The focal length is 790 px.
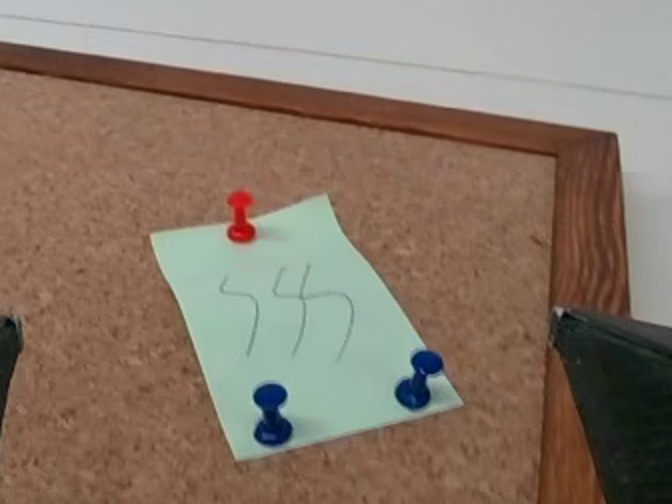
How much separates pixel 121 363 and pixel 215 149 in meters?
0.095

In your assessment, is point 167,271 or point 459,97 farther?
point 459,97

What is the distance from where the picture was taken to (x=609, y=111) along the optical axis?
1.005 feet

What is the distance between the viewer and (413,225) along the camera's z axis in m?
0.222

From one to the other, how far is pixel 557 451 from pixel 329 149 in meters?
0.122

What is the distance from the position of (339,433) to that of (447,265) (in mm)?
64

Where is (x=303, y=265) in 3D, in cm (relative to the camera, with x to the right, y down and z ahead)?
(-0.9, 0.3, 20.2)

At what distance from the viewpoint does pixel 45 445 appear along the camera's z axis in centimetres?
15.0

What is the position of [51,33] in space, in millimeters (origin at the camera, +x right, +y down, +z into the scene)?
(-122, -95, 327)

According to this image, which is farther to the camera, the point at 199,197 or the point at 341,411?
the point at 199,197

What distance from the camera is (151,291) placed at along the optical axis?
7.48 inches

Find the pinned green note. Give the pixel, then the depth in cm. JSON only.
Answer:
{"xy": [303, 325], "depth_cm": 18.5}

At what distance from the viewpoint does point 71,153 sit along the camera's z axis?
0.236 metres

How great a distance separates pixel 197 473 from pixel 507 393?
70mm

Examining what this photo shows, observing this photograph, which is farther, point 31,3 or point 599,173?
point 31,3

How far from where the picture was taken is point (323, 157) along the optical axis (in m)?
0.246

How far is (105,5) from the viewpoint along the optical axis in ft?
1.162

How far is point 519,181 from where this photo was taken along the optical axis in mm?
245
